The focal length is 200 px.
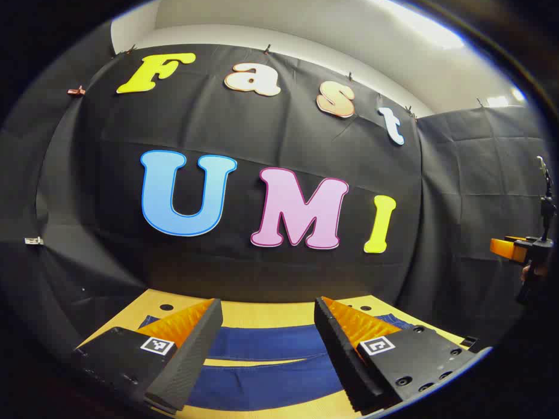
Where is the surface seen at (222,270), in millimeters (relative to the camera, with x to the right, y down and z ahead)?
(-190, 232, 597)

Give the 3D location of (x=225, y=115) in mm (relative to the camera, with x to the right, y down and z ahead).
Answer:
(-174, -357, 550)

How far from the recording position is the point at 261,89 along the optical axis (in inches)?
22.21

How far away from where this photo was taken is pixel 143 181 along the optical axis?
0.500m

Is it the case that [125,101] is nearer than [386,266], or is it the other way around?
[125,101]

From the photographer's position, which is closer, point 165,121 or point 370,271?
point 165,121

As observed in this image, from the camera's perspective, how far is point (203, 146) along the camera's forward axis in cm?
54.2

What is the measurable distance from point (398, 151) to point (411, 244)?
49.3 cm

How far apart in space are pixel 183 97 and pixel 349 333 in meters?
0.780

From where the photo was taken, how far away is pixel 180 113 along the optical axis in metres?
0.507

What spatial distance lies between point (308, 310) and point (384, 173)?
2.205ft

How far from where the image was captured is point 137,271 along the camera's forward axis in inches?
21.09

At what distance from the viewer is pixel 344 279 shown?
2.249 ft

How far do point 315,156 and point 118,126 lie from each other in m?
0.752

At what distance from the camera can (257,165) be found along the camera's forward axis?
58.8 cm

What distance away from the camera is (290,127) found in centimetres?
60.4

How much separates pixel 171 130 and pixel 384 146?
2.662 feet

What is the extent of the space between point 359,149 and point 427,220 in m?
0.538

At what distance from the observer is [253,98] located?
0.566 meters

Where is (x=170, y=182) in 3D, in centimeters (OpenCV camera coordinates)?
(-33.4, -9.7, 52.1)
